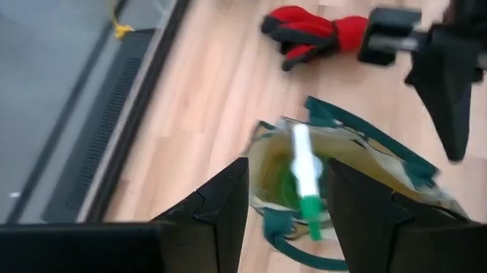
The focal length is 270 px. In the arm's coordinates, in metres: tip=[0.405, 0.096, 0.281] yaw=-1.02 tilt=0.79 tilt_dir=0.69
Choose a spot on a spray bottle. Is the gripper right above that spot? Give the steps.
Spray bottle: pixel (305, 179)
Going straight down, the gripper lands at: (297, 213)
Offset right in the picture ≈ 0.008 m
Offset up in the picture ≈ 0.021 m
Picture right, in the arm's axes = (cos(yaw), sin(yaw)) = (cos(-1.02), sin(-1.02)) = (0.523, -0.852)
Picture up, in the arm's axes = (-sin(yaw), cos(yaw)) = (0.852, 0.523)
Move = offset right · picture right + offset up · picture up = 0.008 · (0.523, -0.852) + 0.021 · (0.852, 0.523) = (0.022, 0.004) m
Goal = tip + move = (0.405, 0.096) + (0.022, 0.004) = (0.427, 0.100) m
Distance to move = √(0.022² + 0.004²) = 0.022 m
Lined up (within 0.02 m)? 0.022 ≥ 0.02, so no
